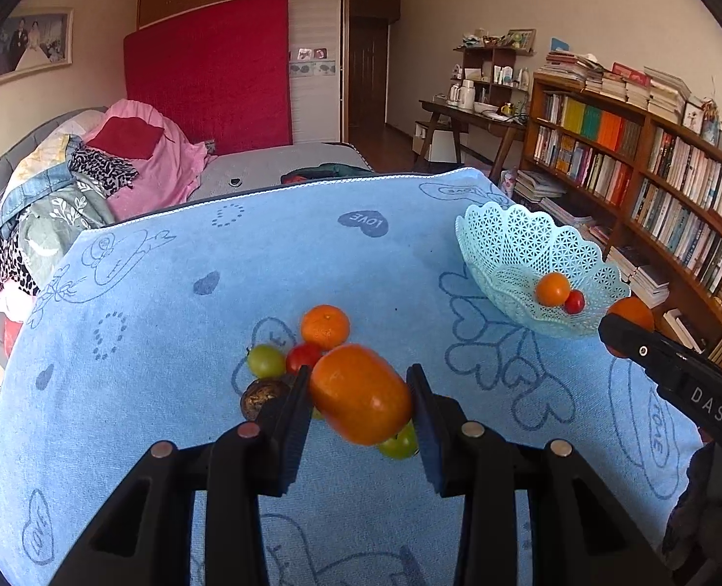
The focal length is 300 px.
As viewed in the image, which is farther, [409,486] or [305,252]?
[305,252]

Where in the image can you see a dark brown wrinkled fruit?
[262, 398]

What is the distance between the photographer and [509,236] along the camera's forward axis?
34.1 cm

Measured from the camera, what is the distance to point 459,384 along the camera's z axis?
0.22 meters

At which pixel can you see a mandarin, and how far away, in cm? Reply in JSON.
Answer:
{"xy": [325, 326], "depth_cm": 22.9}

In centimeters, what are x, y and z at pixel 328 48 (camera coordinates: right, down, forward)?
(-35.1, -261.9, 241.5)

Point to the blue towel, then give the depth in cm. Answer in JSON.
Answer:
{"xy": [179, 315], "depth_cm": 25.9}

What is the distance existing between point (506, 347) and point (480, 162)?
245.6cm

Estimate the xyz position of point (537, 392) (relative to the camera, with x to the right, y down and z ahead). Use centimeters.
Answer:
(14.6, 8.2, 20.8)

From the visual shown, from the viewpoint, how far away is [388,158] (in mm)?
3065

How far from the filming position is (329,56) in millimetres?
2482

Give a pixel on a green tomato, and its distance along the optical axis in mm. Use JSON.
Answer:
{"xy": [265, 360], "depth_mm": 210}

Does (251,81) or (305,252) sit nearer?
(305,252)

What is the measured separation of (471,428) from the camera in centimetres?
7.3

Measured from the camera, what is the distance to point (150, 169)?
109.9 cm

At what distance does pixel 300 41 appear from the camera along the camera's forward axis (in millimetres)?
2276

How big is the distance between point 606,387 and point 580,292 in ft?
0.35

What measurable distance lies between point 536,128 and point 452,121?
4.094ft

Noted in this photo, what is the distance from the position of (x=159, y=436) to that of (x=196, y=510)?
0.211ft

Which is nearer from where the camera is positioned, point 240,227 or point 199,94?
point 240,227

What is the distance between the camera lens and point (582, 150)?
3.685ft

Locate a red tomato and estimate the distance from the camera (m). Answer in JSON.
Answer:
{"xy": [303, 357], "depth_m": 0.215}

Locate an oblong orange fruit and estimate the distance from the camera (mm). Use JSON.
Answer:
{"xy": [362, 394], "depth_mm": 94}
